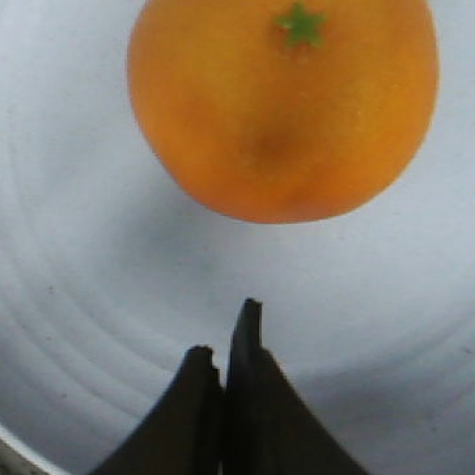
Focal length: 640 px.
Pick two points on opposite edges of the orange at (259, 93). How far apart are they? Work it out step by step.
Real size ≈ 6.9 cm
Edge pixels: (130, 93), (435, 93)
Size in pixels = 435 - 130 = 305 px
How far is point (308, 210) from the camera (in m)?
0.15
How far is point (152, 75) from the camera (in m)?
0.14
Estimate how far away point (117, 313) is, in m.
0.19
